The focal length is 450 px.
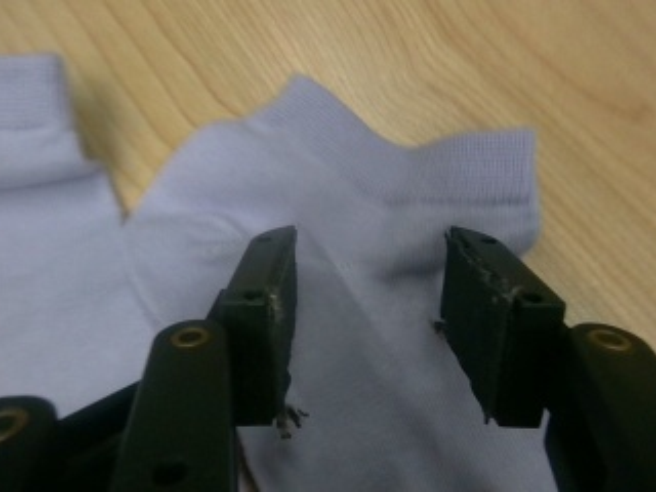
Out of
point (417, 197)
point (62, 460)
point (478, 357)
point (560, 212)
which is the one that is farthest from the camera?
point (560, 212)

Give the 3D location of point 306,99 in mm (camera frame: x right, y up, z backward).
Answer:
(-6, 41, -124)

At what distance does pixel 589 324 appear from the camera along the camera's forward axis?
7.0 centimetres

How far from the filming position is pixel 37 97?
0.102 metres

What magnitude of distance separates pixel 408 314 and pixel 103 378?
7.3 centimetres

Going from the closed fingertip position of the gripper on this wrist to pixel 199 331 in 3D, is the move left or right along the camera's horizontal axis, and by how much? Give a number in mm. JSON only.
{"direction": "left", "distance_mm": 29}

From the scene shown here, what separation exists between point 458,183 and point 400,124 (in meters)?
0.034

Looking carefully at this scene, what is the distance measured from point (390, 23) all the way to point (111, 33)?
0.268 ft

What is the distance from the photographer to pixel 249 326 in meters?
0.070

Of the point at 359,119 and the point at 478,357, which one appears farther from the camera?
the point at 359,119

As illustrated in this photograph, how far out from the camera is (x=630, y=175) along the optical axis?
12.5cm

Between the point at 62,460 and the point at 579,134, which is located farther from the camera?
the point at 579,134

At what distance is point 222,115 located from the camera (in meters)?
0.123

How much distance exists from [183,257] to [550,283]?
94 mm

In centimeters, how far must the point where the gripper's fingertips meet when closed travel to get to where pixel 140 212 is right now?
5.9

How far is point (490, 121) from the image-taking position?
12.7 cm

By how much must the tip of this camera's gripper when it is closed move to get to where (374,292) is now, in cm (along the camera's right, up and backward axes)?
(0.2, -0.4, 1.2)

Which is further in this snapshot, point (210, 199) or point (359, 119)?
point (359, 119)

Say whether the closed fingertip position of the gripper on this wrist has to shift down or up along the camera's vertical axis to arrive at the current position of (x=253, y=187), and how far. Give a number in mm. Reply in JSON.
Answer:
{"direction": "up", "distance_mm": 19}

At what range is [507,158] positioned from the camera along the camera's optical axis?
97 millimetres

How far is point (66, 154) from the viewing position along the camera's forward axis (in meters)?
0.104

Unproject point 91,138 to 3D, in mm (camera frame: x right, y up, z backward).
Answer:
(-64, 29, -120)

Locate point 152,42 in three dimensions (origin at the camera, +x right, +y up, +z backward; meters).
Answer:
(-0.051, 0.059, -0.128)

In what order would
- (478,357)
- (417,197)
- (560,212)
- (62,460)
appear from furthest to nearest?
(560,212), (417,197), (478,357), (62,460)

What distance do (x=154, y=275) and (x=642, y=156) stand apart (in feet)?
0.452

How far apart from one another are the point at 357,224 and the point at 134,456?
0.064m

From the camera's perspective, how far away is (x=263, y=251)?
0.087 m
